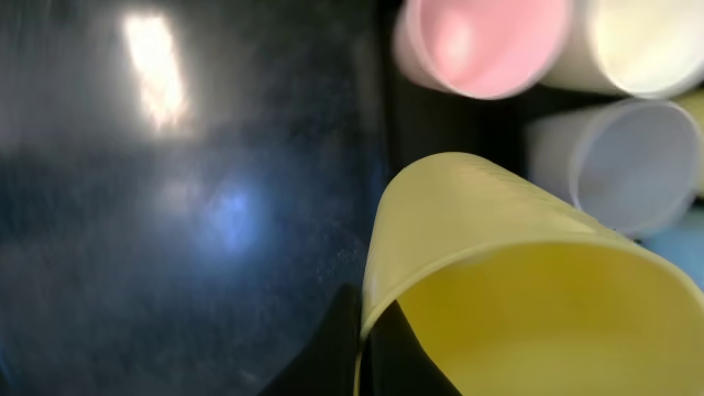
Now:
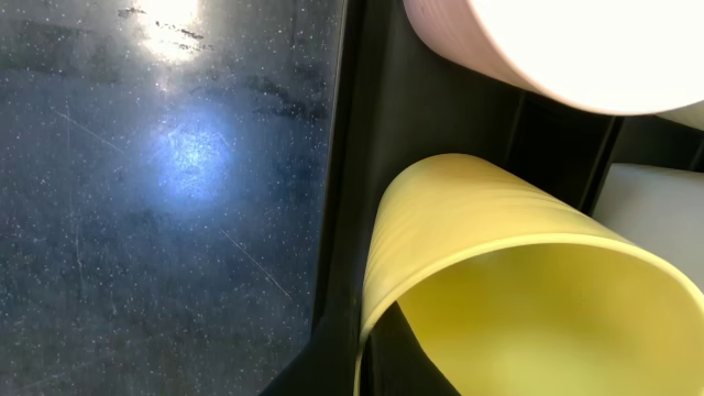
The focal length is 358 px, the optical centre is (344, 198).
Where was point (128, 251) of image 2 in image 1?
[272, 243]
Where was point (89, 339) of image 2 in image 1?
[252, 308]
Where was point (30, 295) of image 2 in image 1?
[216, 285]
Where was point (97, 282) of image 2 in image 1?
[255, 267]
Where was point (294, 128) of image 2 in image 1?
[358, 148]
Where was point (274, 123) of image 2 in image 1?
[347, 148]
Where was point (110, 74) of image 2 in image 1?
[254, 140]
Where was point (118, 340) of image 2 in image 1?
[270, 305]
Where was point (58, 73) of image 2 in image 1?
[227, 146]
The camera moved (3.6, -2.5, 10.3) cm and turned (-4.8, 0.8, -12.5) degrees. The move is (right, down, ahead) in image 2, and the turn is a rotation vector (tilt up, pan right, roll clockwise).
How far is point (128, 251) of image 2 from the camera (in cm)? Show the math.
Same point in image 1: (272, 243)
Lens distortion: small
With the camera's turn undone = (272, 243) rotated by (4.8, -0.8, 12.5) degrees = (262, 196)
Shift in x = 262 - 128 = 134 px
Pixels from centre = 262 - 344 = -82 px
Depth = (focal length * move right - pixels from centre * move ahead) / shift = (358 * 3.6 - (-82) * 10.3) / 134 = (1288.8 - (-844.6)) / 134 = 2133.4 / 134 = 15.9 cm
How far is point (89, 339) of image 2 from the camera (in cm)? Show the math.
Same point in image 1: (252, 308)
Lens distortion: small
With the camera's turn undone = (252, 308) rotated by (4.8, -0.8, 12.5) degrees = (230, 254)
Shift in x = 230 - 89 = 141 px
Pixels from centre = 230 - 344 = -114 px
Depth = (focal length * move right - pixels from centre * move ahead) / shift = (358 * 3.6 - (-114) * 10.3) / 141 = (1288.8 - (-1174.2)) / 141 = 2463 / 141 = 17.5 cm
